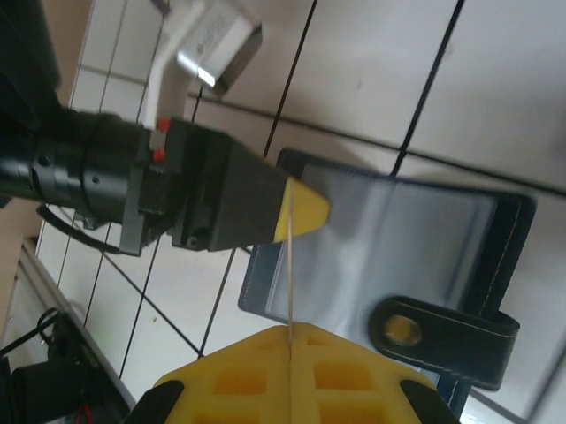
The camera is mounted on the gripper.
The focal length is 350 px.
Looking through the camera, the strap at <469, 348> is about 14.4cm away.
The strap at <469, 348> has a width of 2.8cm.
